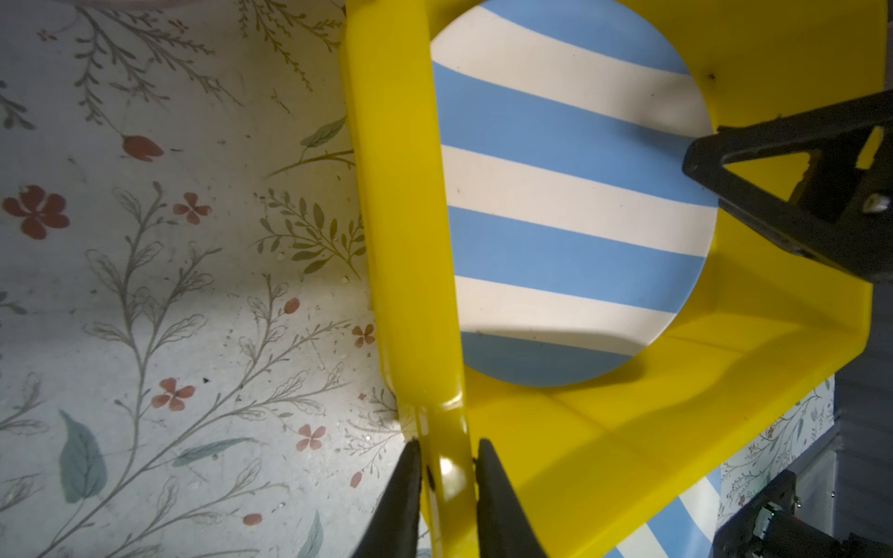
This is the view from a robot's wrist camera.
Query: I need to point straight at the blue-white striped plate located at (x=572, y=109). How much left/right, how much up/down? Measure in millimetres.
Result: To aim the arm at the blue-white striped plate located at (x=572, y=109), jog it 71 mm right and 88 mm up.
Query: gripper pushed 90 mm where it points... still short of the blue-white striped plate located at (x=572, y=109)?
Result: Yes
